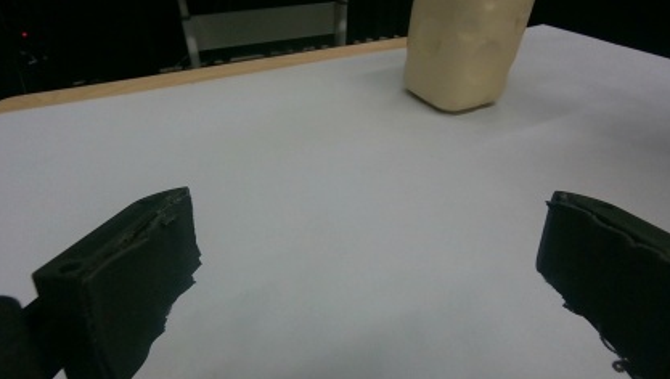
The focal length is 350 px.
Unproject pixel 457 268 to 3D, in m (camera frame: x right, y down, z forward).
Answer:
(0.068, 0.044, 0.195)

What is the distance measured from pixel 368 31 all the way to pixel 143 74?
1324 mm

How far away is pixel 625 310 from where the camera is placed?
6.7 cm

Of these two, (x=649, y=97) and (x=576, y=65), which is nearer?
(x=649, y=97)

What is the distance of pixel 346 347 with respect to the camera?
159 millimetres

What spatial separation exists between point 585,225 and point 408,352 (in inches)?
4.26

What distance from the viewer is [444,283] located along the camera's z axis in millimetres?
187

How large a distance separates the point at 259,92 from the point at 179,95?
0.268 feet

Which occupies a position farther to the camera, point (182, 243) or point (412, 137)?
point (412, 137)

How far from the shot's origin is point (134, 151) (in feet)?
0.91

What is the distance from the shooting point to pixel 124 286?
0.204ft

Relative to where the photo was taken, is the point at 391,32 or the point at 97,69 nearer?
the point at 97,69

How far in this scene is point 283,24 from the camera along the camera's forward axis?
5.468ft

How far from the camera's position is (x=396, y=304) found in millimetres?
177

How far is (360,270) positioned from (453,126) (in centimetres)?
19.1

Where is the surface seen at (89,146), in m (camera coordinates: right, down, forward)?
(-0.199, -0.035, 0.280)

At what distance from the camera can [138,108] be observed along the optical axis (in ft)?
1.10

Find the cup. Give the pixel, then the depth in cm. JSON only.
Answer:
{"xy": [463, 48], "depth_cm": 29.5}
